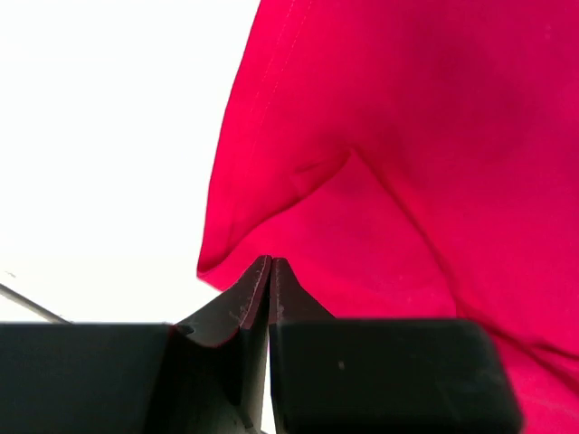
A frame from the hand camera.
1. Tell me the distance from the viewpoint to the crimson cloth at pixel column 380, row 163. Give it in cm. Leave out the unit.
18.9
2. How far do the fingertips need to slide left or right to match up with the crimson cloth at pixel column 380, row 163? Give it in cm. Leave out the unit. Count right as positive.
5.6
